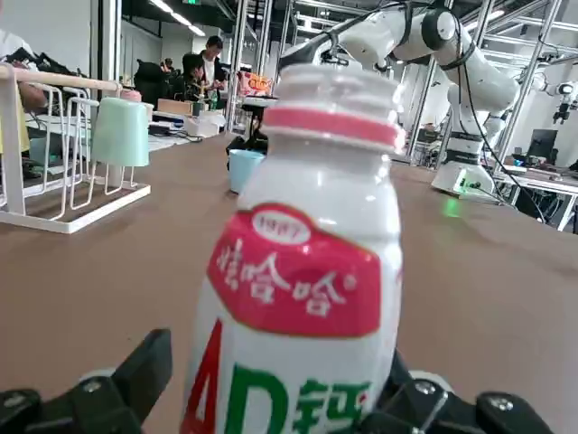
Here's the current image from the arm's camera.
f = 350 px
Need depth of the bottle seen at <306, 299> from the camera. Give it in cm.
Approximately 7.6 cm.
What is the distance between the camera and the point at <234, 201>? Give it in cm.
Depth: 67.6 cm.
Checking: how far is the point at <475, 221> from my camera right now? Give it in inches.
It's 34.0 in away.
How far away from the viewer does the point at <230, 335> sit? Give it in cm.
Estimated at 8.1 cm.
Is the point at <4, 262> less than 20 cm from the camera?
No
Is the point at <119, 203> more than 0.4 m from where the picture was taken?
Yes
